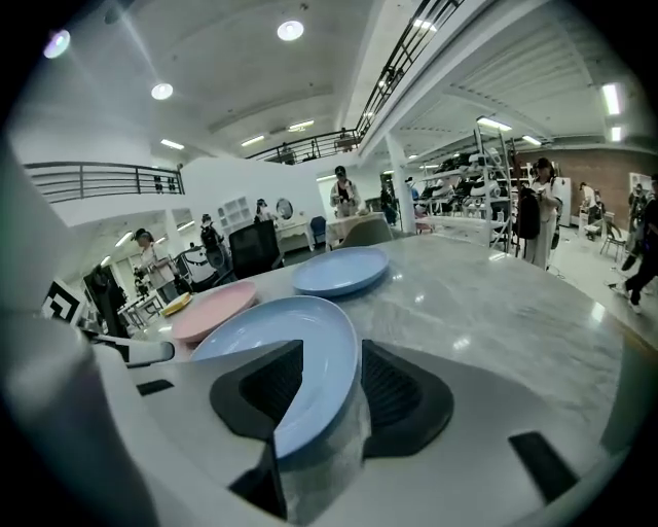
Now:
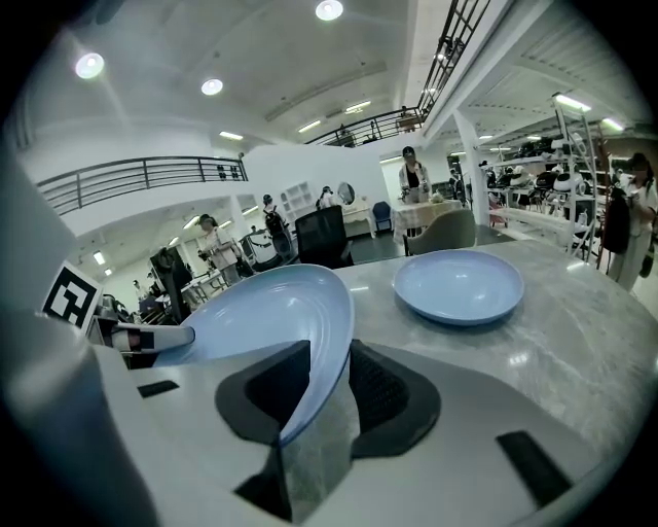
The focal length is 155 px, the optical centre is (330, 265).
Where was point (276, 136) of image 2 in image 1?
[217, 148]
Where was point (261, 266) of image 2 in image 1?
[198, 285]
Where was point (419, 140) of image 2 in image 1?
[355, 159]
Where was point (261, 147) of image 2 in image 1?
[201, 159]
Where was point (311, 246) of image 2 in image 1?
[246, 260]
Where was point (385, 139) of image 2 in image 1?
[323, 158]
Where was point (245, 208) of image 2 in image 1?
[180, 223]
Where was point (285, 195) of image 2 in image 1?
[222, 209]
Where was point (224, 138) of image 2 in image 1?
[165, 147]
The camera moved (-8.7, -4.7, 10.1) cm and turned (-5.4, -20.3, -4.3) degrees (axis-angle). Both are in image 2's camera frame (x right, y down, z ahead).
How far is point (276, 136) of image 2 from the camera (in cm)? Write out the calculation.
Match in image 1: (217, 148)
Lens distortion: too large to triangulate
Depth by eye ≈ 571.8 cm
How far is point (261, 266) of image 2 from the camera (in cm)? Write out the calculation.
Match in image 1: (198, 285)
Lens distortion: too large to triangulate
Depth by eye ≈ 368.8 cm
